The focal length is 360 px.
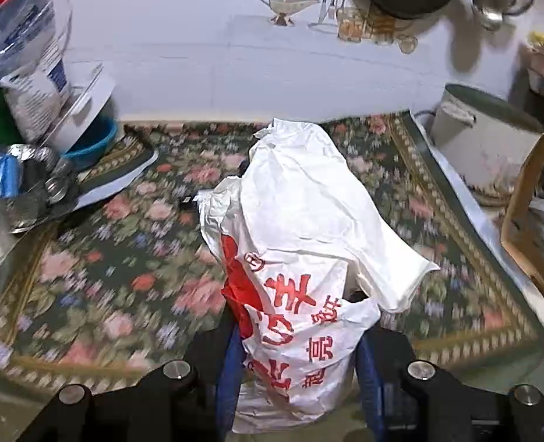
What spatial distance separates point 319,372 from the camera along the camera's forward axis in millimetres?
98

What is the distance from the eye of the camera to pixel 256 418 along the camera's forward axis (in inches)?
4.72

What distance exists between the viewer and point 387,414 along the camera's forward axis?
7.0 centimetres

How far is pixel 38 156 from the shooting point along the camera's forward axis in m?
0.469

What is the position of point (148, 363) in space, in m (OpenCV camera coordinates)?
(-0.124, 0.141, 0.322)

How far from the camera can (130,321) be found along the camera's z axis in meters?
0.358

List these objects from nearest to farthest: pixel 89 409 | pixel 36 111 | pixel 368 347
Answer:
pixel 89 409 < pixel 368 347 < pixel 36 111

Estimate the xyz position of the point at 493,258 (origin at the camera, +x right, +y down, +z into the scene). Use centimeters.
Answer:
(35.1, 6.2, 49.1)

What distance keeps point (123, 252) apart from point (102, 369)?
17.2 centimetres

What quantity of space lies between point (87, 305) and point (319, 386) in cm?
35.1

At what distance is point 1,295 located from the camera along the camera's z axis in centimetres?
32.4

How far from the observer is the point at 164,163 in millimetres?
618

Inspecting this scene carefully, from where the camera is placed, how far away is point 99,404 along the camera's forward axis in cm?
7.1

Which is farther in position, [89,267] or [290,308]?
[89,267]

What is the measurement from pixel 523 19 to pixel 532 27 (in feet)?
0.129

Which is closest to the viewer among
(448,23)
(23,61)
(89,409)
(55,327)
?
(89,409)

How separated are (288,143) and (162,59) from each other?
0.575 meters

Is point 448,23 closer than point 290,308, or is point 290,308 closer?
point 290,308

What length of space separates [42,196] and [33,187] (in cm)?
2.4

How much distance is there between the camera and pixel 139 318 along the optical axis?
0.364 m

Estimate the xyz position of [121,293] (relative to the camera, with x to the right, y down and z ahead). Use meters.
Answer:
(-0.176, 0.084, 0.386)

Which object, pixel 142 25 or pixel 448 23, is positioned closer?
pixel 142 25

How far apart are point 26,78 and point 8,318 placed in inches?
13.13
